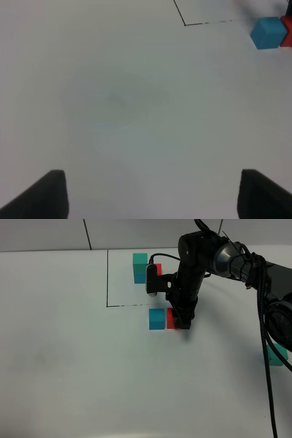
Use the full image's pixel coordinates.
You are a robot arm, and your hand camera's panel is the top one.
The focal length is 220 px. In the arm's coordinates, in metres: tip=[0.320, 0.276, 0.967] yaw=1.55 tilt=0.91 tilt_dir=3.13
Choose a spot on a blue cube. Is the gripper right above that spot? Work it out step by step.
Blue cube: at (269, 33)
Going straight down, the gripper lands at: (148, 213)
Error right in the picture ≈ 0.190 m
Error up in the picture ≈ 0.254 m
Picture right, in the arm's axes = (cos(yaw), sin(yaw)) = (cos(1.55), sin(1.55)) = (0.021, 1.000)
Picture up, in the arm's axes = (-sin(yaw), cos(yaw)) = (-1.000, 0.021)
Move = error right × picture right + error up × picture up = 0.190 × (0.021, 1.000) + 0.254 × (-1.000, 0.021) = (-0.250, 0.195) m
Target = tip + move = (0.320, 0.276) + (-0.250, 0.195) = (0.070, 0.471) m
Distance to move = √((-0.250)² + 0.195²) = 0.317 m
Lined up (within 0.02 m)? 0.317 ≥ 0.02, so no
